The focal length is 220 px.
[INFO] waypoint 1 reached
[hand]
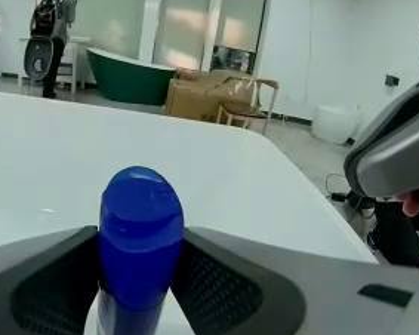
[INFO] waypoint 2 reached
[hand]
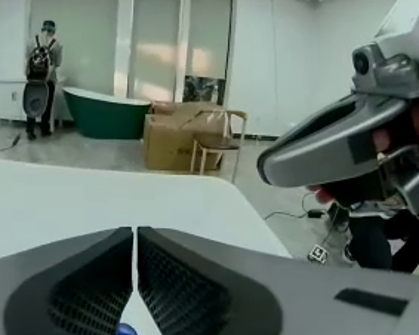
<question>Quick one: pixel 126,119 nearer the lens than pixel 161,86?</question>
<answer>yes</answer>
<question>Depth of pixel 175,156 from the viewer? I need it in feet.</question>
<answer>7.7 feet</answer>
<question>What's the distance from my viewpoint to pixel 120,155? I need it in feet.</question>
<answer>8.2 feet</answer>
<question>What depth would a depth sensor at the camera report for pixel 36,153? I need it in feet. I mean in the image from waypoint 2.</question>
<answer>6.6 feet</answer>
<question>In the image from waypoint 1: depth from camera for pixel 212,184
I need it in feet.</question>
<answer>2.9 feet</answer>
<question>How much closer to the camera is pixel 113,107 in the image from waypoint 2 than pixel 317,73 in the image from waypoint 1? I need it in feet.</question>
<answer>2.8 feet</answer>
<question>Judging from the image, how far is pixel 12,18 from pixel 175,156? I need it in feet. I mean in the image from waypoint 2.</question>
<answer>11.1 feet</answer>
